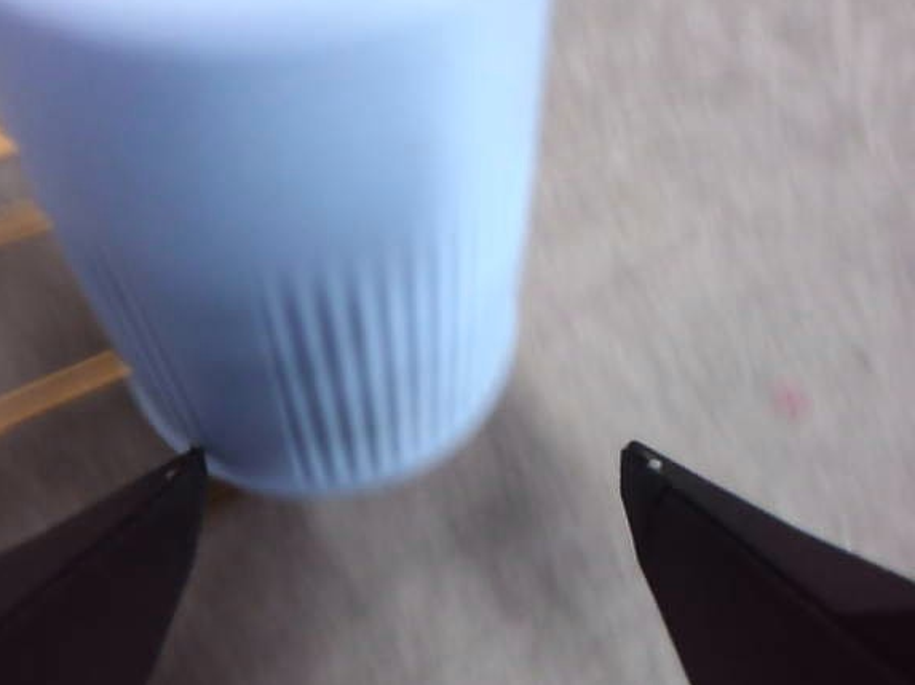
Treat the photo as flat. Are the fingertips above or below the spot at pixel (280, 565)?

above

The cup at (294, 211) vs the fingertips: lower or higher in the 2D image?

higher

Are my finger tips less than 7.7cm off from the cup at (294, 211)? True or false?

true

